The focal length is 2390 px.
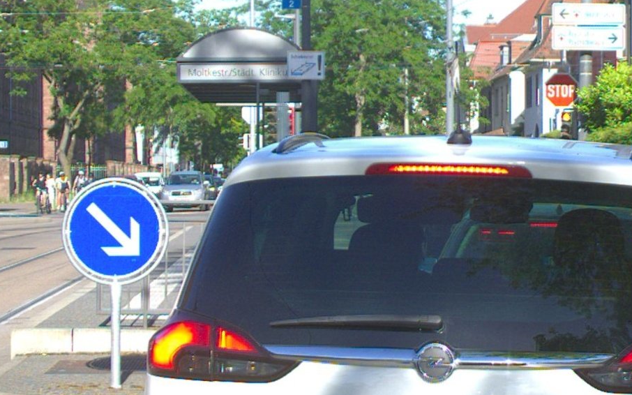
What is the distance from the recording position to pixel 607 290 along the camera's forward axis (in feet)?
20.3

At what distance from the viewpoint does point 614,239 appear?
20.6 ft

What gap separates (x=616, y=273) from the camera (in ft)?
20.5

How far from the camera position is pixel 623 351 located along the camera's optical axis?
6.25 meters

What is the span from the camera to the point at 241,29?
3145 centimetres

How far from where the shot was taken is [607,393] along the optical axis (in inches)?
244

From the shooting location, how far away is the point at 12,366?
18355 mm

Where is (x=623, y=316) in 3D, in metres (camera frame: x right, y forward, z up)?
(0.80, 6.19, -0.31)

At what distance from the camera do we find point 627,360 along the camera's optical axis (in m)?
6.32

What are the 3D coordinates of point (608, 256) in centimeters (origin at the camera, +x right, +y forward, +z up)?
(77, 626, -15)

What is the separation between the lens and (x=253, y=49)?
31.5 metres
